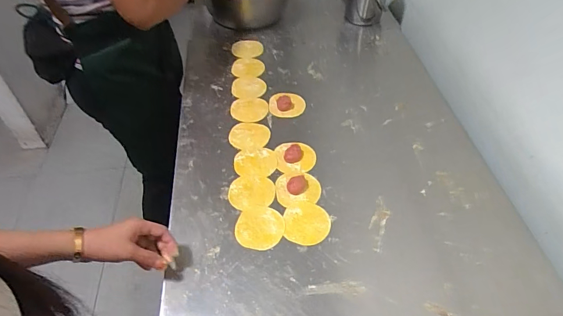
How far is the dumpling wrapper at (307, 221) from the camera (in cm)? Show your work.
Edges: (284, 224), (331, 224)
Real size ≈ 8.0 cm
Size in pixels = 331 - 284 = 47 px
Focal length ≈ 380 px
Depth = focal length × real size / size in pixels = 380 × 8.0 / 47 = 64.7 cm
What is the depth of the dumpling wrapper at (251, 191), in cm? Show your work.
Edges: (227, 193), (275, 193)
Real size ≈ 8.7 cm
Size in pixels = 275 - 227 = 48 px
Depth = focal length × real size / size in pixels = 380 × 8.7 / 48 = 68.9 cm
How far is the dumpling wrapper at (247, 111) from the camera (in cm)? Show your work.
Edges: (230, 110), (268, 110)
Real size ≈ 8.7 cm
Size in pixels = 268 - 230 = 38 px
Depth = focal length × real size / size in pixels = 380 × 8.7 / 38 = 87.0 cm
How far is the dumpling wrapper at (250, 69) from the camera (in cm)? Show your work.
Edges: (231, 68), (265, 67)
Real size ≈ 8.6 cm
Size in pixels = √((265 - 231)² + (68 - 67)²) = 34 px
Depth = focal length × real size / size in pixels = 380 × 8.6 / 34 = 96.1 cm
